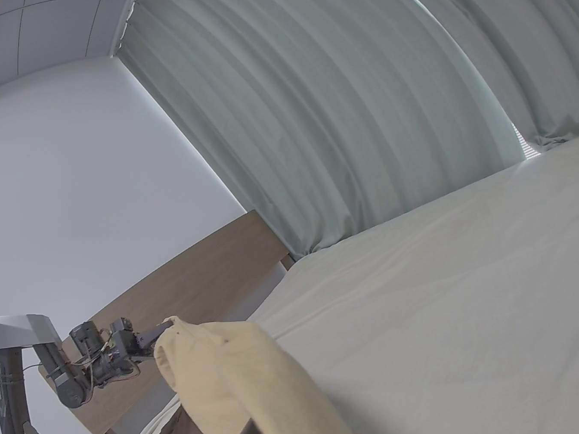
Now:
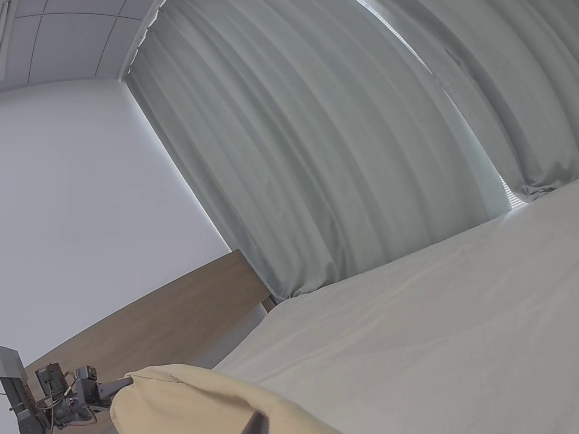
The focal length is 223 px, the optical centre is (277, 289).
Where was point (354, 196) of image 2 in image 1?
[368, 147]
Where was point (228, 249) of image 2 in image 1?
[243, 210]
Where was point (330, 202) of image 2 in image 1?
[345, 154]
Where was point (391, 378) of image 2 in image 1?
[425, 308]
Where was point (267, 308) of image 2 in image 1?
[286, 266]
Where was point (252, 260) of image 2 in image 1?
[269, 219]
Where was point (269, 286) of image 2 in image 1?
[287, 244]
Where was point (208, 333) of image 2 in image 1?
[233, 292]
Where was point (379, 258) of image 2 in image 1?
[397, 208]
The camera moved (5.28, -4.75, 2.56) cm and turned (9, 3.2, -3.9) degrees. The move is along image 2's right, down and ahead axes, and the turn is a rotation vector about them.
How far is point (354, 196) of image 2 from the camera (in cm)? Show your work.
Same point in image 1: (368, 147)
Lens distortion: too large to triangulate
Estimated depth ≈ 100.3 cm
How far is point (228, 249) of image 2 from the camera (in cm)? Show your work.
Same point in image 1: (243, 210)
Lens distortion: small
With the camera's turn undone = (243, 210) rotated by (-9, -3.2, 3.9) degrees = (236, 245)
Parallax in x = 236 − 228 = 8 px, too small to triangulate
Estimated depth ≈ 156.8 cm
